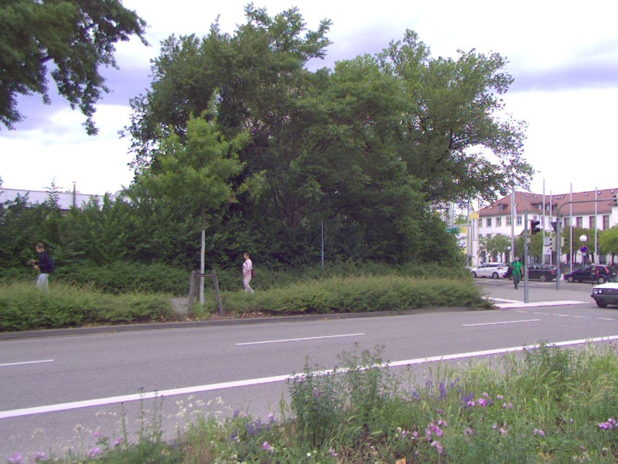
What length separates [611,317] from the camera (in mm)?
12983

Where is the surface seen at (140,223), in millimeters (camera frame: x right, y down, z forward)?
(-6450, -325, 19015)

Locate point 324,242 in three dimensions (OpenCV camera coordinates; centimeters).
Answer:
(70, 47, 2321)

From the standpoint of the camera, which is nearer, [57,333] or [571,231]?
[57,333]

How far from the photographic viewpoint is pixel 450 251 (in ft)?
91.2

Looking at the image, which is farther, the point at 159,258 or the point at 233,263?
the point at 233,263

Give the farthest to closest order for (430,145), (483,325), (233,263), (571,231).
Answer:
(571,231)
(430,145)
(233,263)
(483,325)

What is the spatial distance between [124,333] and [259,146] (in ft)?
43.4

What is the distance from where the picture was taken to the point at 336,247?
24215 mm

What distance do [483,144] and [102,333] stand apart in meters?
31.1

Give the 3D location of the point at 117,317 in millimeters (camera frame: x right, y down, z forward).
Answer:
(-4447, 1901, 11527)

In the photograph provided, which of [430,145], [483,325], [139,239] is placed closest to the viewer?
[483,325]

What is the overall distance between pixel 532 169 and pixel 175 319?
2937cm

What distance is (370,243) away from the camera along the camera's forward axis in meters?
23.8

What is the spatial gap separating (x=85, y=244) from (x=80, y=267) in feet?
3.61

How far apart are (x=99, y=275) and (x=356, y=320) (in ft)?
31.5

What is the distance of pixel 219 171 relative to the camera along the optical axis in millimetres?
12663

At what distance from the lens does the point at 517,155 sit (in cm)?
3471

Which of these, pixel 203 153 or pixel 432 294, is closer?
pixel 203 153

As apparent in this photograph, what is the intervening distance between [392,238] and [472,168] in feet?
32.1

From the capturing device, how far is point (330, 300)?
1426 cm

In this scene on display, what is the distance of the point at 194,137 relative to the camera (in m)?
12.7

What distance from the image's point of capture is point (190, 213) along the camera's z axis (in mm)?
20638
